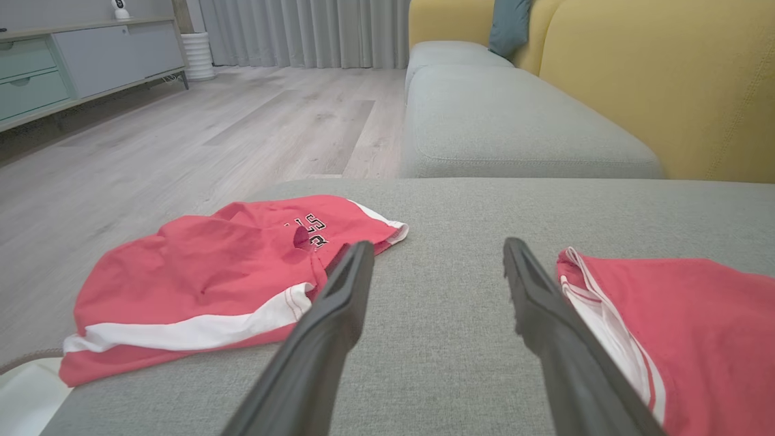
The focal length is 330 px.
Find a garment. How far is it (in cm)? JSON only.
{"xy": [210, 286], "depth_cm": 28.6}
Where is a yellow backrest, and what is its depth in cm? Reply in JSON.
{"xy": [723, 67], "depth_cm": 61.2}
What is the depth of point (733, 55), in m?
0.594
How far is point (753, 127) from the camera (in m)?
0.600
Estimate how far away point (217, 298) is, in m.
0.283
